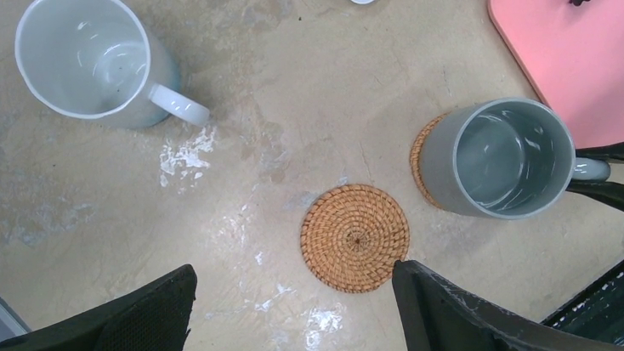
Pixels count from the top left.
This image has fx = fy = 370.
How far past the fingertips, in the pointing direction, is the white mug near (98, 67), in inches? Something like 9.0 inches.
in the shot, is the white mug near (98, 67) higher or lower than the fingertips The white mug near (98, 67) is higher in the shot.
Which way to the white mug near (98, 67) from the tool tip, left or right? Left, as far as I can tell.
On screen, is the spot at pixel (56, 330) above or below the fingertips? The spot at pixel (56, 330) appears below the fingertips in the photo.
